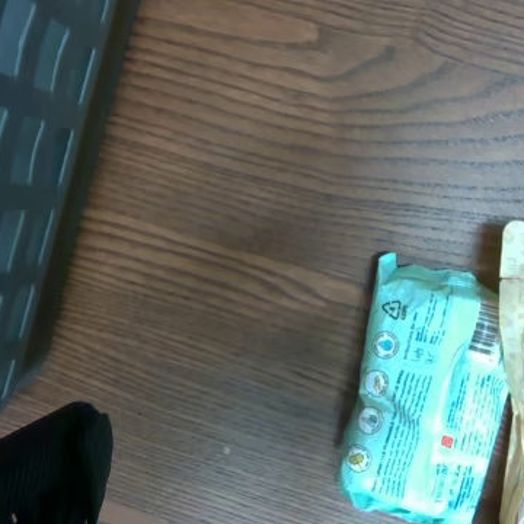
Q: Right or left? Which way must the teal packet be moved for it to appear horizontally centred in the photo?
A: left
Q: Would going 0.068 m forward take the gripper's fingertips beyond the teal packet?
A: No
